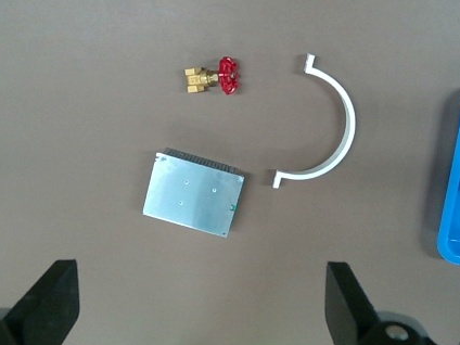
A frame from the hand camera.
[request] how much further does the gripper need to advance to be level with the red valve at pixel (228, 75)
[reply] About 415 millimeters
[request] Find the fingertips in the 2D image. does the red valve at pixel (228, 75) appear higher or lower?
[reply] Higher
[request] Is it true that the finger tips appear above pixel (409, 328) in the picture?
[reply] Yes
